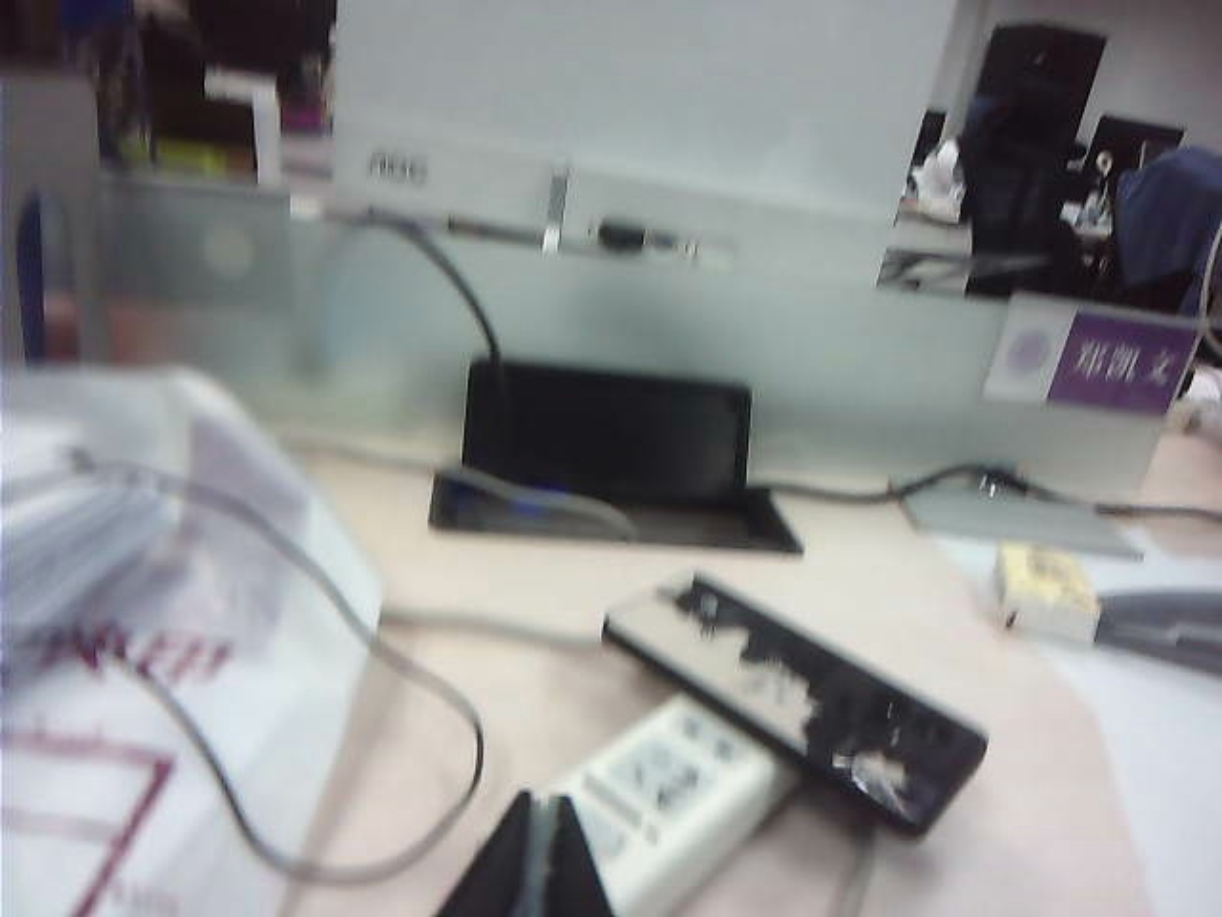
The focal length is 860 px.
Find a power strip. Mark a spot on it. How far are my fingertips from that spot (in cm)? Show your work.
Where the fingertips would meet: at (542, 808), depth ≈ 9.5 cm
Power strip: at (680, 788), depth ≈ 34.2 cm
Forward = object depth − fingertip depth = 34.2 − 9.5 = 24.7 cm
Right of the fingertips ≈ 3.0 cm
Down from the fingertips ≈ 9.1 cm
Total distance = √(forward² + right² + down²) = √(24.7² + 3.0² + 9.1²) = 26.5 cm
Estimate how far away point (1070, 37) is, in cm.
515.6
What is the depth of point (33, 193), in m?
0.518
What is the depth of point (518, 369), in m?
0.669
